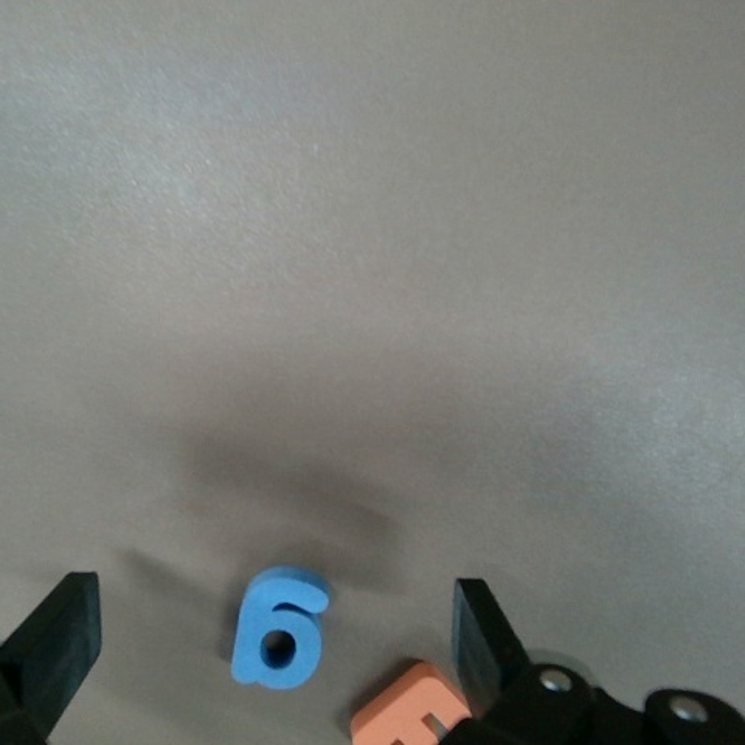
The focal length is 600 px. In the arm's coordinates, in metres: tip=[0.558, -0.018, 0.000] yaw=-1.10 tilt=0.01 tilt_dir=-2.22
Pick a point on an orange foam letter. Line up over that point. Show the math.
Orange foam letter: at (404, 710)
Where the gripper would land: (277, 606)
Error right in the image ≈ 0.034 m
Error up in the image ≈ -0.032 m
Image right, in the arm's axes = (cos(yaw), sin(yaw)) = (cos(-1.10), sin(-1.10)) = (0.454, -0.891)
Image up, in the arm's axes = (-sin(yaw), cos(yaw)) = (0.891, 0.454)
Move = error right × image right + error up × image up = 0.034 × (0.454, -0.891) + (-0.032) × (0.891, 0.454) = (-0.013, -0.045) m
Target = tip + move = (0.558, -0.018) + (-0.013, -0.045) = (0.545, -0.063) m
Distance to move = √((-0.013)² + (-0.045)²) = 0.047 m
Lined up before moving (within 0.02 m)? 0.047 ≥ 0.02, so no
